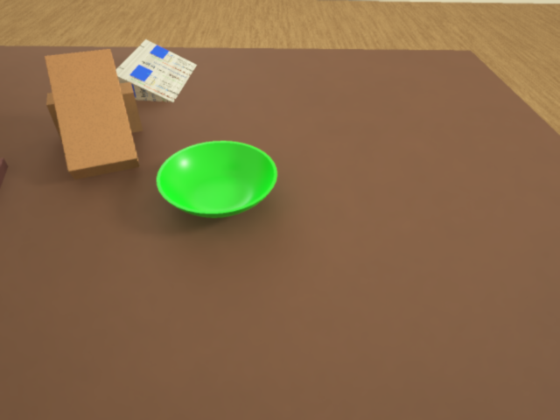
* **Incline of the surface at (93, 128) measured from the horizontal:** 33°
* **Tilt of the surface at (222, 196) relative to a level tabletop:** 0°
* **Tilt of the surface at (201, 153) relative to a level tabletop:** 55°
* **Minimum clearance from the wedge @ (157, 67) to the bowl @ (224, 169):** 0.171m
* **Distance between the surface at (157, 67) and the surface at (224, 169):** 0.278m
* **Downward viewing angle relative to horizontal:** 42°
